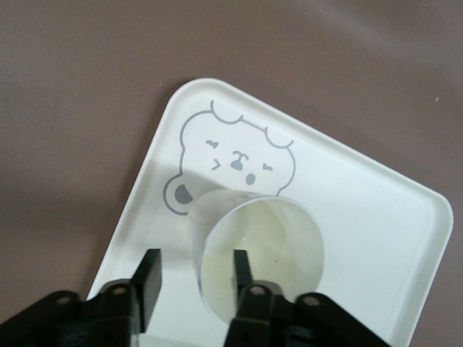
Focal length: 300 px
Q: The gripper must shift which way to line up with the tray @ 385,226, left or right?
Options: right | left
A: right
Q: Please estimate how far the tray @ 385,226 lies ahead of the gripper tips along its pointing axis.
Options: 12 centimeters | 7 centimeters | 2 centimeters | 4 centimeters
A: 12 centimeters
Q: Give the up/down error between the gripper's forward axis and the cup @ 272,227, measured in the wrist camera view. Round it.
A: Up: 1 centimeter.
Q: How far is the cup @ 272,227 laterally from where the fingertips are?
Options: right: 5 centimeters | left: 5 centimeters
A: right: 5 centimeters
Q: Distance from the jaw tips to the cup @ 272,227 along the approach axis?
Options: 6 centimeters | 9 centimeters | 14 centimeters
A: 6 centimeters
